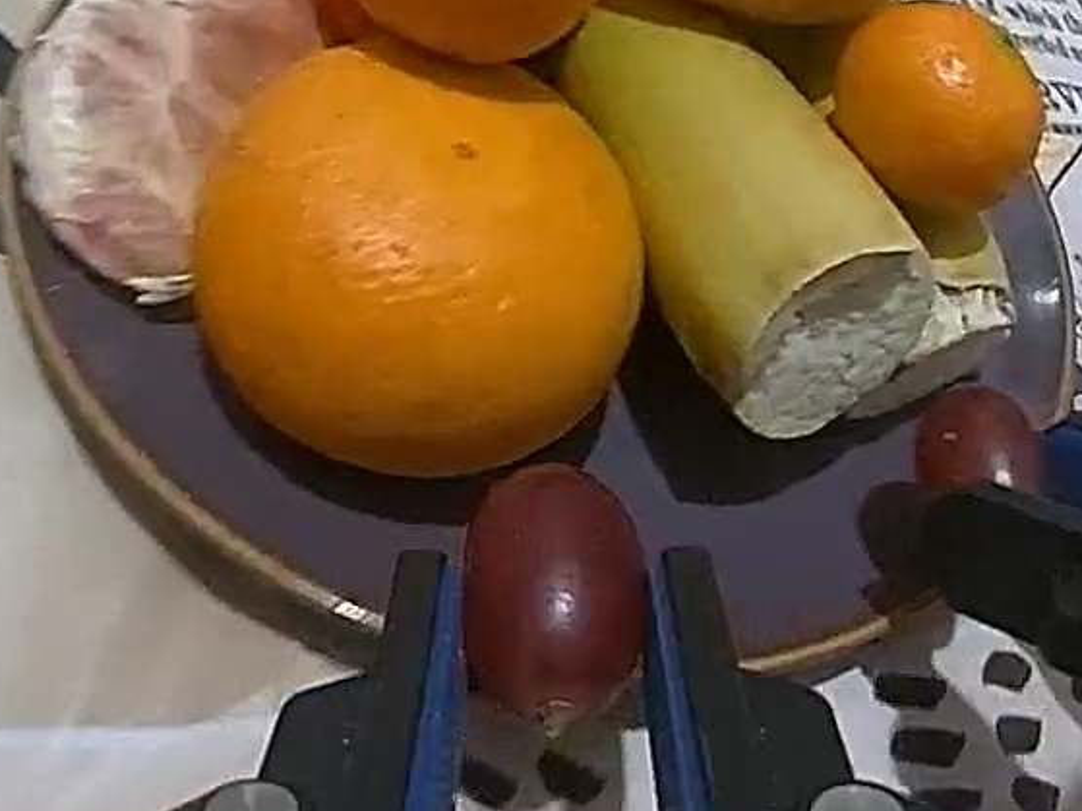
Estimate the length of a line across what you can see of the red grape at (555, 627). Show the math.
Actual size ≈ 2.9 cm
Edges: (551, 465), (558, 736)
Size in pixels = √((558 - 551)² + (736 - 465)²) = 271 px
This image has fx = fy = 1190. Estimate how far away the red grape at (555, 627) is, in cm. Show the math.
Depth = focal length · actual size / size in pixels = 1190 · 2.9 / 271 = 12.7 cm
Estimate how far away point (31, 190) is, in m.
0.162
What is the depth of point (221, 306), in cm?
14.5
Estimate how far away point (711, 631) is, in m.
0.107
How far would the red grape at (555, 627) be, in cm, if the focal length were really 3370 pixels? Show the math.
Depth = focal length · actual size / size in pixels = 3370 · 2.9 / 271 = 36.1 cm
